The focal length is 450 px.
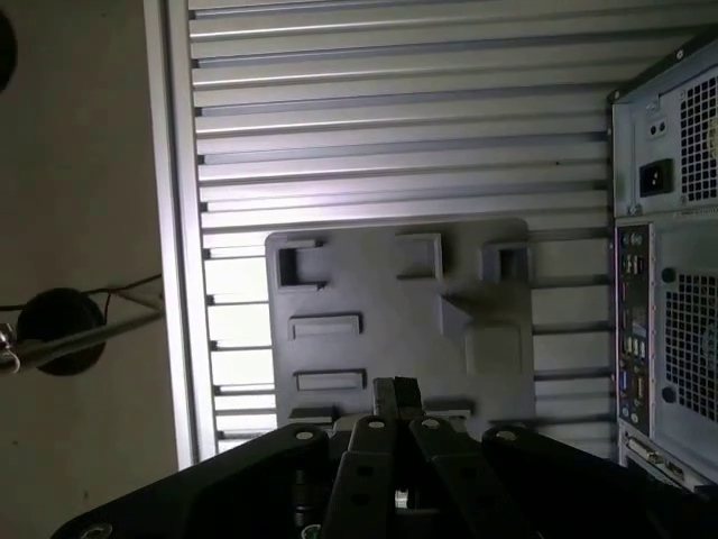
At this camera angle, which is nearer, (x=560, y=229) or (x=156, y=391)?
(x=560, y=229)

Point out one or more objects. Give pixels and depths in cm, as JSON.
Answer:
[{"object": "grey fixture plate", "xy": [383, 293], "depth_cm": 36.5}]

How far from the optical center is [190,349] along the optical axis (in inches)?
15.09

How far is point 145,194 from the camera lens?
1164mm

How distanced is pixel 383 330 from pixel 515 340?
110mm

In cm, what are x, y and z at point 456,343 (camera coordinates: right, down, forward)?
(8.0, 5.7, 36.6)

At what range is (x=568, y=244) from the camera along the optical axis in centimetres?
36.5

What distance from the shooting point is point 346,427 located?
0.414 feet

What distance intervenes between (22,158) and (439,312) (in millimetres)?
1314

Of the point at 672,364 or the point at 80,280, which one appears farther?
the point at 80,280

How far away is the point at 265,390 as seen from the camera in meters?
0.380

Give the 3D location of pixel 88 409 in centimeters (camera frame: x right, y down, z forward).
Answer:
(-73.5, 36.5, 118.8)

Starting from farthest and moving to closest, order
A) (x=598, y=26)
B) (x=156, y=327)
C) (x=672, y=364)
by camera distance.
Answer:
1. (x=156, y=327)
2. (x=598, y=26)
3. (x=672, y=364)

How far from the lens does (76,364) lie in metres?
1.178

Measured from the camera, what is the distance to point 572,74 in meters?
0.356

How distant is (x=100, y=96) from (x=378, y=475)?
136.5 centimetres

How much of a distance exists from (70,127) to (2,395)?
0.749 meters

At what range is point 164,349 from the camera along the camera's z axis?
1.159 meters
